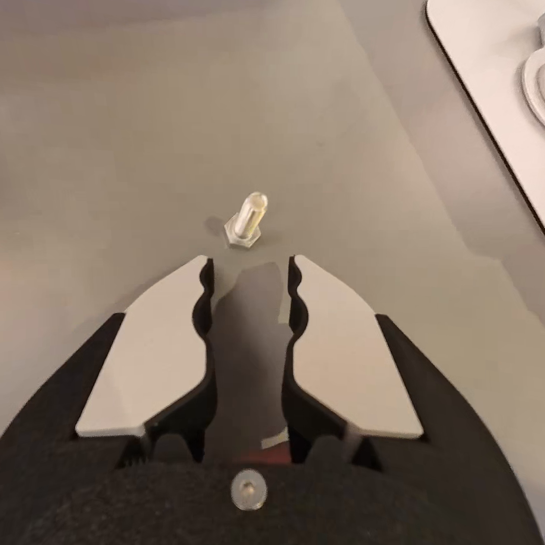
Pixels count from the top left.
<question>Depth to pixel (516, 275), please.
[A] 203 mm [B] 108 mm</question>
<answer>[A]</answer>
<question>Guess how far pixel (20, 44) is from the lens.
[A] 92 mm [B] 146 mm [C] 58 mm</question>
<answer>[B]</answer>
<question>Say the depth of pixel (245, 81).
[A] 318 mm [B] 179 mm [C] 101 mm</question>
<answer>[B]</answer>
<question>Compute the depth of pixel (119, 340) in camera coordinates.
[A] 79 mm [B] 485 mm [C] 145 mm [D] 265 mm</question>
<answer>[A]</answer>
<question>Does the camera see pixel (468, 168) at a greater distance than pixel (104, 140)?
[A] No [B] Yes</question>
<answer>[B]</answer>
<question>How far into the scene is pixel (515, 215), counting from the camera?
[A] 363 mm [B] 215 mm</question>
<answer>[B]</answer>
